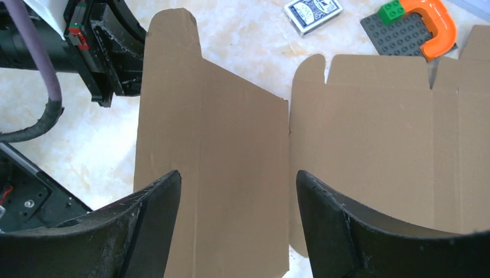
Input: Holding the gripper still, which way must the grey card pack at <308, 14> be shifted, left or right as the camera sees it, to end up at the gripper?
Output: left
Input: Which way should I slide the crop box to centre the box at <390, 136>, right or left?
Output: right
